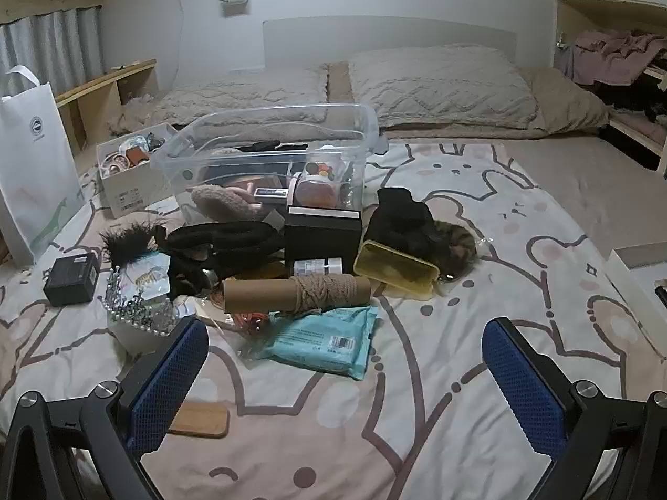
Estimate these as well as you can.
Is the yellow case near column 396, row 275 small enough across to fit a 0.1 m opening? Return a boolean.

true

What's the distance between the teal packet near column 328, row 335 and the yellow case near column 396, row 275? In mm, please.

137 mm

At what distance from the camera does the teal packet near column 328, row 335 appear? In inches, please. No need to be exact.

15 in

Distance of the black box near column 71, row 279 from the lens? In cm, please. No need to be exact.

42 cm

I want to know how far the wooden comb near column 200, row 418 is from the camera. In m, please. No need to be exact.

0.30 m

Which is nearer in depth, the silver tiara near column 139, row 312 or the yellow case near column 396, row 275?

the silver tiara

